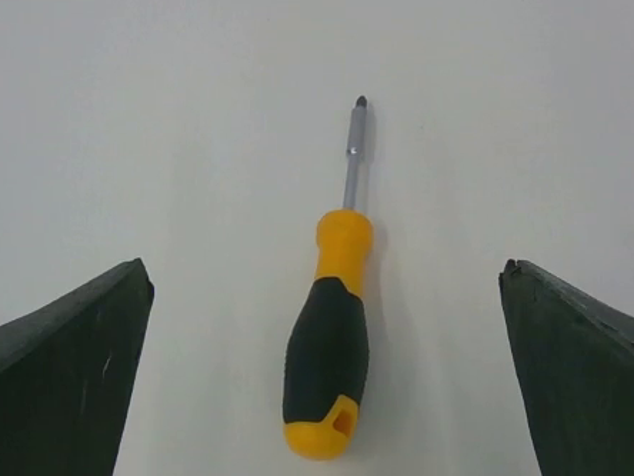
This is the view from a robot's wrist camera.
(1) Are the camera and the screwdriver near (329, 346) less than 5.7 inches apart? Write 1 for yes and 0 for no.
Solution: 0
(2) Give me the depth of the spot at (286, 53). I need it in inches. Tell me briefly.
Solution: The depth of the spot at (286, 53) is 15.0 inches.
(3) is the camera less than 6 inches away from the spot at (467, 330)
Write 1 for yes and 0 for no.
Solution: 0
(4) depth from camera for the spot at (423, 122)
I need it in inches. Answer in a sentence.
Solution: The camera is separated from the spot at (423, 122) by 13.2 inches.
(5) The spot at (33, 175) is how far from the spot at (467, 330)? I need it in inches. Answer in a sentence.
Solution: The straight-line distance between the spot at (467, 330) and the spot at (33, 175) is 10.1 inches.
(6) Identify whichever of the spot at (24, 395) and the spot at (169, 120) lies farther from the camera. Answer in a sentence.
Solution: Comparing how far the spot at (24, 395) and the spot at (169, 120) are from the camera, the farther is the spot at (169, 120).
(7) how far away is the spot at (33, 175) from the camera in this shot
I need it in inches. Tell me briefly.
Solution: The spot at (33, 175) is at a depth of 14.0 inches.
